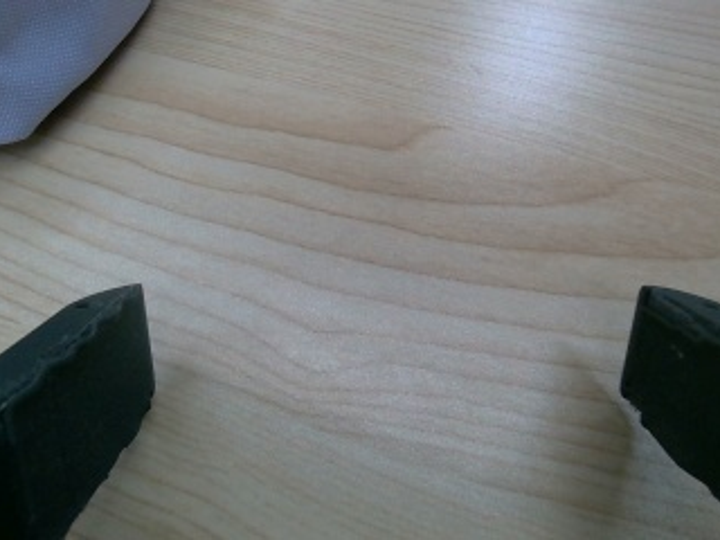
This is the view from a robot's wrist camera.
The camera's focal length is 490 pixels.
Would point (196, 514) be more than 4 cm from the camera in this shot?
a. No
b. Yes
b. Yes
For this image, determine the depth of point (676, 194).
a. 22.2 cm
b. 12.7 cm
b. 12.7 cm
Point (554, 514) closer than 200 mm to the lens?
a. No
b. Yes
b. Yes
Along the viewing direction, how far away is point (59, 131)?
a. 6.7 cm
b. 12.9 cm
b. 12.9 cm
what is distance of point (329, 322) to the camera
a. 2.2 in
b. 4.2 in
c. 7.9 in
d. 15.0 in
b. 4.2 in
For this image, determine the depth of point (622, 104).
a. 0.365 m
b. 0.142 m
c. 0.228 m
b. 0.142 m
